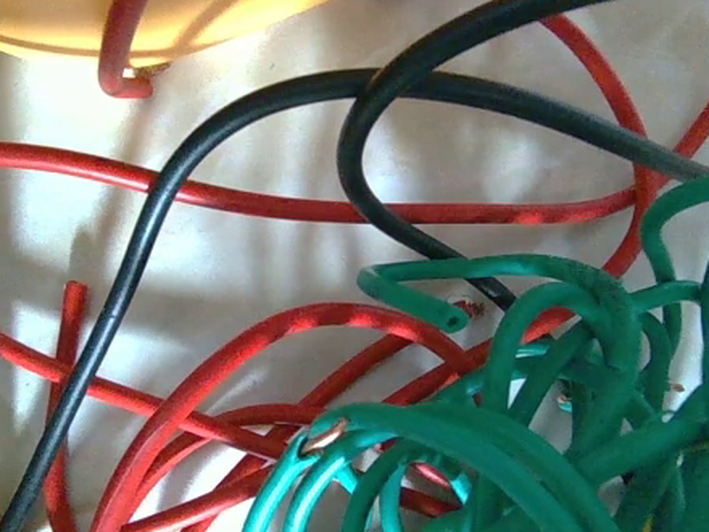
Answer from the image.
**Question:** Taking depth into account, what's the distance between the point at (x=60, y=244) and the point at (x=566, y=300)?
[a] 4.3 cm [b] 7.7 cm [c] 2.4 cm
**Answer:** b

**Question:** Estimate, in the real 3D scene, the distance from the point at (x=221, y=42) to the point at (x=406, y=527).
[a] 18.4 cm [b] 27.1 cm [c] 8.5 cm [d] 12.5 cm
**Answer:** c

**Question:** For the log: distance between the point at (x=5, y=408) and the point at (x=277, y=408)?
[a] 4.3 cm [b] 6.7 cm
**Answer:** a

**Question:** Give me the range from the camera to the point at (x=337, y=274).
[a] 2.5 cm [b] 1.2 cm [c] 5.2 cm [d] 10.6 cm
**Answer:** d

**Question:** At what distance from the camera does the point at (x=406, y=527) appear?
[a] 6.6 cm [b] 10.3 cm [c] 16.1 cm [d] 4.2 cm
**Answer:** b

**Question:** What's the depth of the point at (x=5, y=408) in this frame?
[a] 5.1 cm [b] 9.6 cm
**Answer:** b

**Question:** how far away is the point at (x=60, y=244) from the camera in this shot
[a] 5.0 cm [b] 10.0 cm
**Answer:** b

